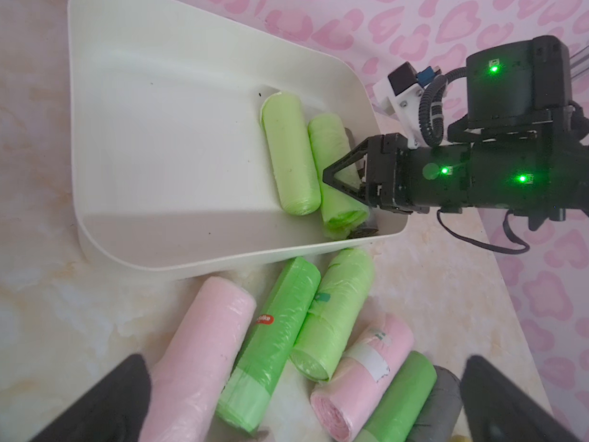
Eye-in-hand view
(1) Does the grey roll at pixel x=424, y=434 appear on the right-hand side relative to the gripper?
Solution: Yes
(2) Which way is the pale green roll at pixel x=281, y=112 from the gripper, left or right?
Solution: Left
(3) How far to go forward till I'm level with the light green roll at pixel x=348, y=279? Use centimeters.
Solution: 20.7cm
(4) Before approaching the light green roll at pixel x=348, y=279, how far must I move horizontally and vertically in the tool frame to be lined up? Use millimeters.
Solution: 47mm right / 150mm down
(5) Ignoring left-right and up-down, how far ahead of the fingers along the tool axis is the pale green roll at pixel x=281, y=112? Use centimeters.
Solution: 33.0cm
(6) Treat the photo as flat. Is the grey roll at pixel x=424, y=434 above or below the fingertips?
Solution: Below
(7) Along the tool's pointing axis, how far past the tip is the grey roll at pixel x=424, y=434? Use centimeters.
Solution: 12.8cm
